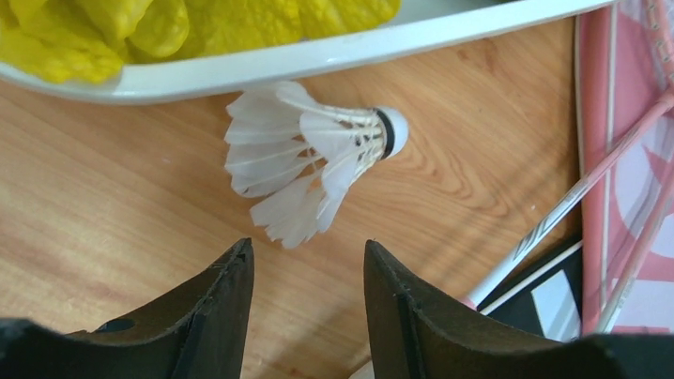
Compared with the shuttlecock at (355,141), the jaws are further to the left in the image.
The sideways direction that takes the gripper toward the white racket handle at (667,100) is right.
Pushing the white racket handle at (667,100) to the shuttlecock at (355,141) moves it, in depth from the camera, closer
